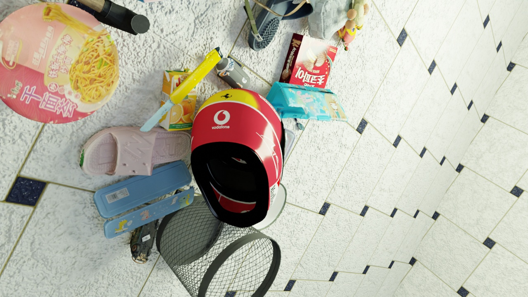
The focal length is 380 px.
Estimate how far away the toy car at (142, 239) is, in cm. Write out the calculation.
Opposite edges: (150, 221), (140, 263)
Actual size parallel to the image plane ≈ 9.7 cm
Size in pixels = √((150 - 140)² + (263 - 221)²) = 43 px
Distance = focal length · actual size / size in pixels = 380 · 9.7 / 43 = 85.7 cm
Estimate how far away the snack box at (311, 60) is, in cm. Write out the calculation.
Opposite edges: (315, 39), (302, 85)
Actual size parallel to the image plane ≈ 12.9 cm
Size in pixels = √((315 - 302)² + (85 - 39)²) = 48 px
Distance = focal length · actual size / size in pixels = 380 · 12.9 / 48 = 102.1 cm
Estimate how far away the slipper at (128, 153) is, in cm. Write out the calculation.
Opposite edges: (80, 151), (190, 151)
Actual size parallel to the image plane ≈ 21.9 cm
Size in pixels = 190 - 80 = 110 px
Distance = focal length · actual size / size in pixels = 380 · 21.9 / 110 = 75.7 cm
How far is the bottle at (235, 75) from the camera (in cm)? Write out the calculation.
Opposite edges: (218, 61), (249, 86)
Actual size parallel to the image plane ≈ 8.7 cm
Size in pixels = √((249 - 218)² + (86 - 61)²) = 40 px
Distance = focal length · actual size / size in pixels = 380 · 8.7 / 40 = 82.6 cm
